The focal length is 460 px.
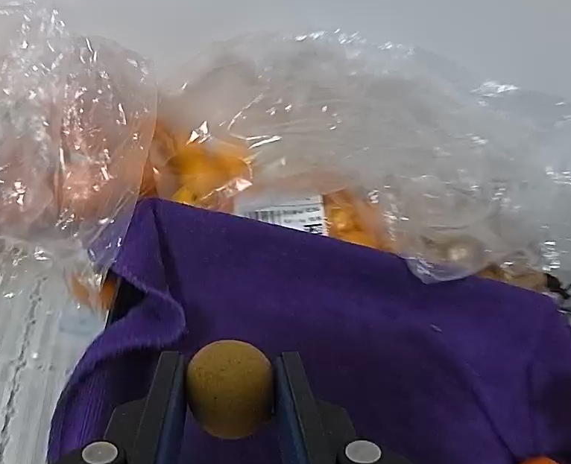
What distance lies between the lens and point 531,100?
0.937ft

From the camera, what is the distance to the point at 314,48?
0.966 feet

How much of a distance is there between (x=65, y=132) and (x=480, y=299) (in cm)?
28.9

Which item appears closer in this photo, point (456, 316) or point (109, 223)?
point (109, 223)

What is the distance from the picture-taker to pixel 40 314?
20.6 cm

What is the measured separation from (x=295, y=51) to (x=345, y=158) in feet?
0.262

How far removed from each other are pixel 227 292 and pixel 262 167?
0.079m

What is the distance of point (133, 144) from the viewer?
0.241 meters

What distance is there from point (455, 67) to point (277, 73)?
0.407ft

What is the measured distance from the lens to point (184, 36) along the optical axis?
290mm

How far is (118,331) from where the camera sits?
0.173 meters

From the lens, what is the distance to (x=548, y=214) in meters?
0.310

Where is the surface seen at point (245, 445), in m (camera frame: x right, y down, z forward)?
(-0.017, 0.098, 0.195)

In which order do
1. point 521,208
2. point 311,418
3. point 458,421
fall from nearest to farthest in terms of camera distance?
point 311,418 < point 458,421 < point 521,208

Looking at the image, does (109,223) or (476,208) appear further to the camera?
(476,208)

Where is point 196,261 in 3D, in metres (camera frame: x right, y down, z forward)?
(-0.049, 0.016, 0.251)

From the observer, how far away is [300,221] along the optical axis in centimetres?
28.4
